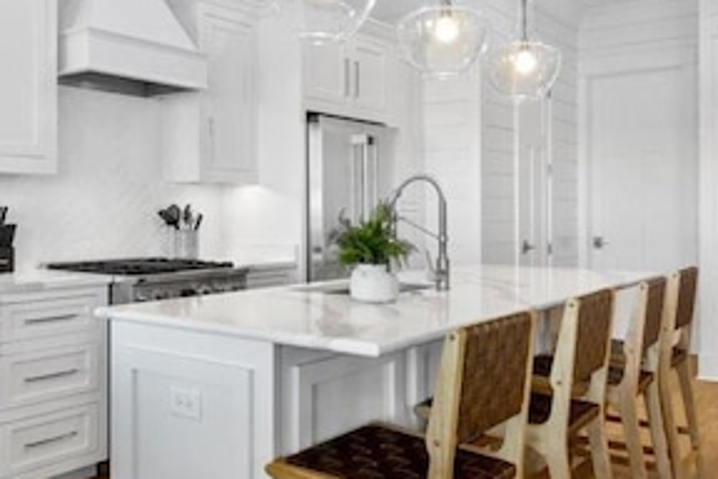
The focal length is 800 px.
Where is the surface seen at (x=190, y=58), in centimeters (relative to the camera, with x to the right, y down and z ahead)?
(-89, -95, 418)

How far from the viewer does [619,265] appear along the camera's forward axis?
287 inches

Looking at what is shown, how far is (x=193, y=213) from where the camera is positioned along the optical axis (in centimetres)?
475

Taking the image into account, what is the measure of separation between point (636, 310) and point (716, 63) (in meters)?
3.77

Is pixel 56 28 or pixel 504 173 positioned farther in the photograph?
pixel 504 173

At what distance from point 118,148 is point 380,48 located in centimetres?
198

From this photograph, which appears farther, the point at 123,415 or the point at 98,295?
the point at 98,295

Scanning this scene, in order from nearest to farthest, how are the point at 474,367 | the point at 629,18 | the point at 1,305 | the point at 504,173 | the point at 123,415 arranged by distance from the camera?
the point at 474,367 → the point at 123,415 → the point at 1,305 → the point at 504,173 → the point at 629,18

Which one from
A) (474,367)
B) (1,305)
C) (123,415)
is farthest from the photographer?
(1,305)

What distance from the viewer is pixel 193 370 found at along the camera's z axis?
83.7 inches

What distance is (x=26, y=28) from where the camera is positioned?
3.54 meters

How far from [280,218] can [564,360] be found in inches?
109

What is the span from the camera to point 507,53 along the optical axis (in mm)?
4146

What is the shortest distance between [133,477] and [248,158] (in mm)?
2718

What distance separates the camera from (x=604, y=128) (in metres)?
7.23

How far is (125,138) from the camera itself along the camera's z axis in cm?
434

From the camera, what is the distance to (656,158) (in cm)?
698

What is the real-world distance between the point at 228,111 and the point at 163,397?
2.66m

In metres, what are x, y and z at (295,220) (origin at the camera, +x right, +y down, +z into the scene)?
(-0.39, -0.11, 4.73)

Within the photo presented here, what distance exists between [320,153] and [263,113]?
421 millimetres

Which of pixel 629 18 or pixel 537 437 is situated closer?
pixel 537 437

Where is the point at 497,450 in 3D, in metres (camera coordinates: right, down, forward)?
(0.41, 0.64, 2.48)

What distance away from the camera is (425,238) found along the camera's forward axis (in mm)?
5806
